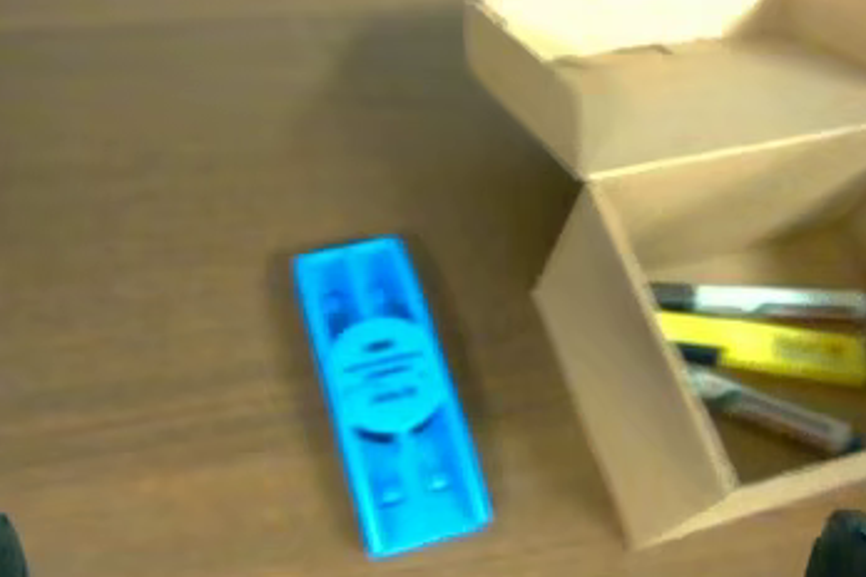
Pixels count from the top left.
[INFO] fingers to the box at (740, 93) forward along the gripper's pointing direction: 32.3 centimetres
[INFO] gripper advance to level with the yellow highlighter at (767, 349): 26.8 centimetres
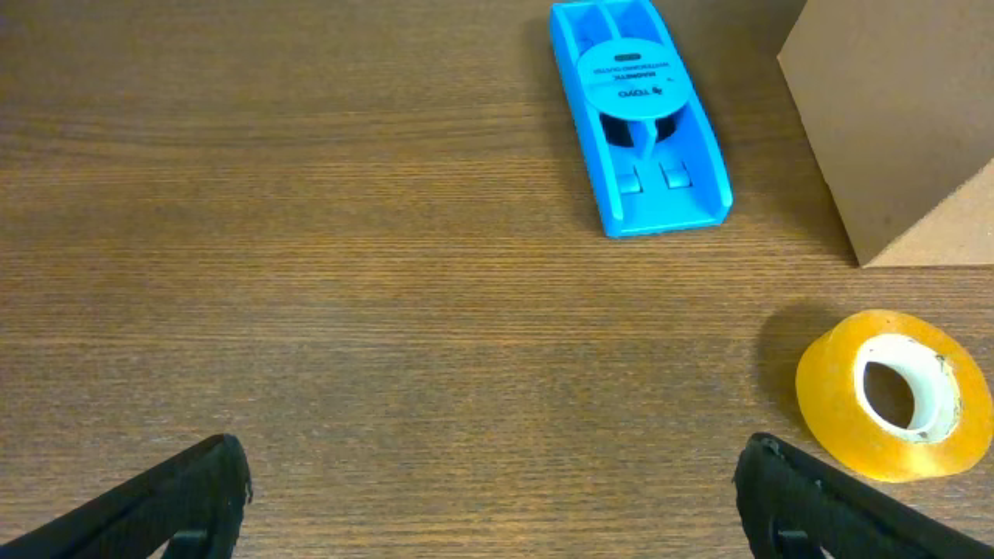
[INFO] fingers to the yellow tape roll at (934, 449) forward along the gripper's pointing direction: 4.9 centimetres
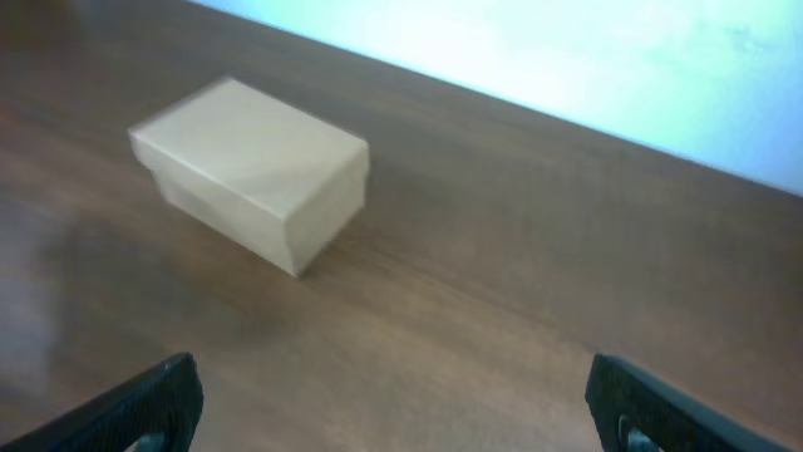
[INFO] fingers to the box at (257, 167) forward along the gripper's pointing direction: 30.6 centimetres
